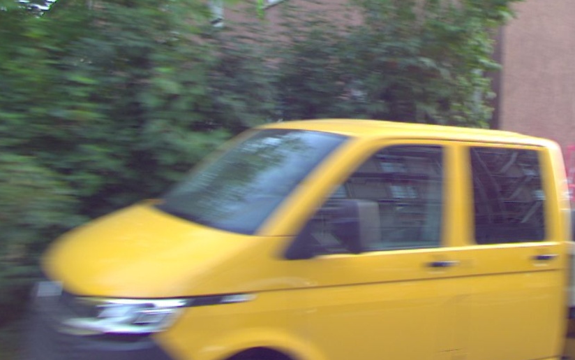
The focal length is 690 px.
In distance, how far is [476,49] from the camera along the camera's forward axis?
691cm

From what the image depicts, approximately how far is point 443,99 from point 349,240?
441 centimetres

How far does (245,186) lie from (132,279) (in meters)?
0.82

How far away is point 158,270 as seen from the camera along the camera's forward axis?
10.9 feet

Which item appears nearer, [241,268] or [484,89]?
[241,268]

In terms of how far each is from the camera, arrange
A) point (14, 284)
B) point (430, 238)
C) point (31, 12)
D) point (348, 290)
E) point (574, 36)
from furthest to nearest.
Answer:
point (574, 36), point (31, 12), point (14, 284), point (430, 238), point (348, 290)

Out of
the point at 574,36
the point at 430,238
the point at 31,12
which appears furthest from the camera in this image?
the point at 574,36

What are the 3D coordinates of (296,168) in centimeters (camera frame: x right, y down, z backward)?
(5, -6, -362)

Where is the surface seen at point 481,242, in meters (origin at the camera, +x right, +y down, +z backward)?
(1.18, 0.36, -4.09)

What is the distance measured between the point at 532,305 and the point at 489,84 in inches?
175

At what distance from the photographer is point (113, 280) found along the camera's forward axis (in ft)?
10.9

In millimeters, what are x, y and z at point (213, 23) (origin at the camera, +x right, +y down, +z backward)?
(-768, -1573, -7351)

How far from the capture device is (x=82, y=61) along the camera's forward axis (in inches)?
259

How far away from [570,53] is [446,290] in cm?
588

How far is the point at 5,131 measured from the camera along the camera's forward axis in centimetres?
586

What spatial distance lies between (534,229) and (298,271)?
176 cm

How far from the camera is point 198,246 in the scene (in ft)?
11.1

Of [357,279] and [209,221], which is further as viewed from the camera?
[357,279]

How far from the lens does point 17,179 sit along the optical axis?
4.57m

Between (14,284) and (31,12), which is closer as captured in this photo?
(14,284)

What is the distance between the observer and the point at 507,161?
4.31 metres

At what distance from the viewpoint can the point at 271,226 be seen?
11.4ft

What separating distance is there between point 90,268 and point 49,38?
477 centimetres
